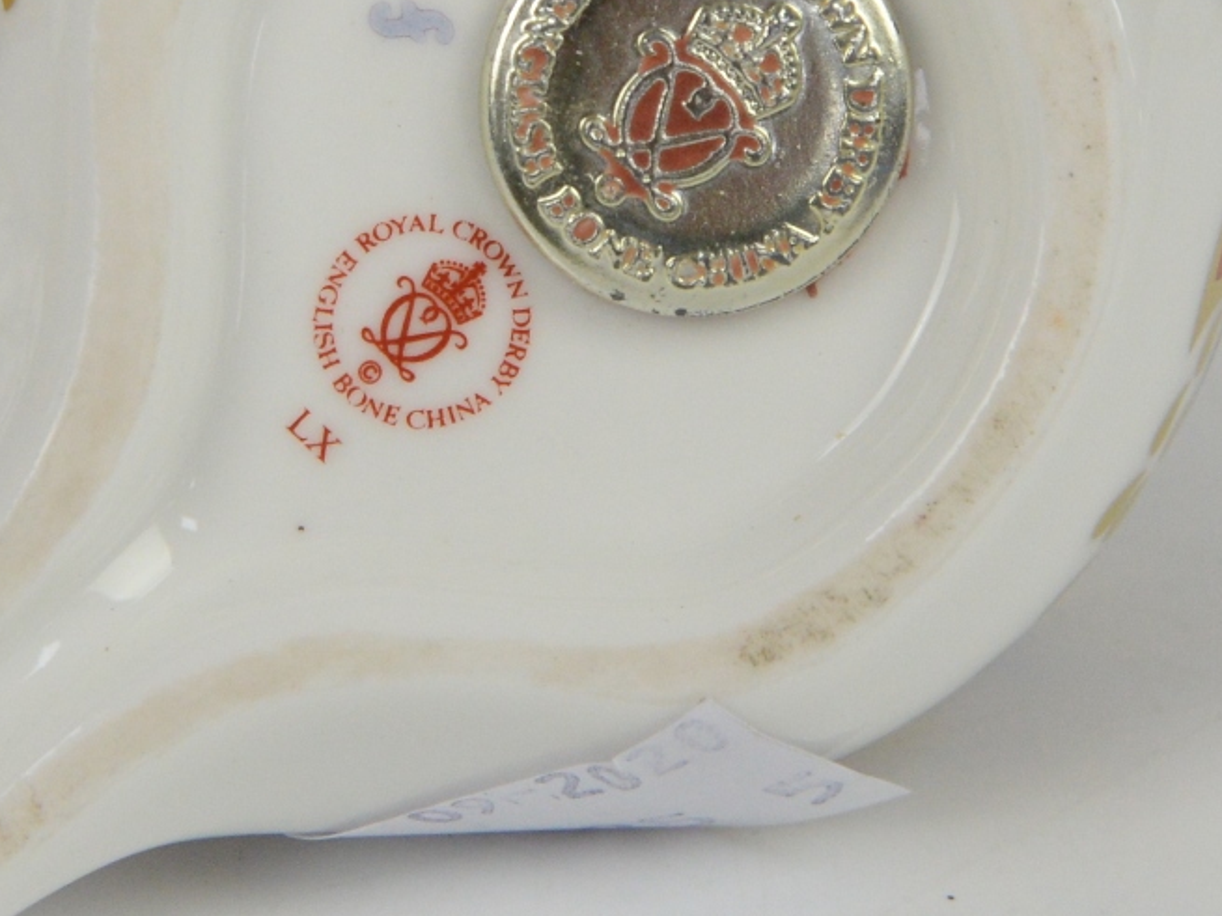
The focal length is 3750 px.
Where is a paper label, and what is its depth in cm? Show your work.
Position in the image: (661, 790)
Edges: (319, 834), (902, 790)
Apparent size = sqrt((902 - 319)^2 + (834 - 790)^2) = 585 px
Physical size: about 3.0 cm
Depth = focal length * physical size / apparent size = 3750 * 3.0 / 585 = 19.2 cm
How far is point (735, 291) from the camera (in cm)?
18.9
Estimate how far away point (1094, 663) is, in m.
0.214
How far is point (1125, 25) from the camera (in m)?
0.185
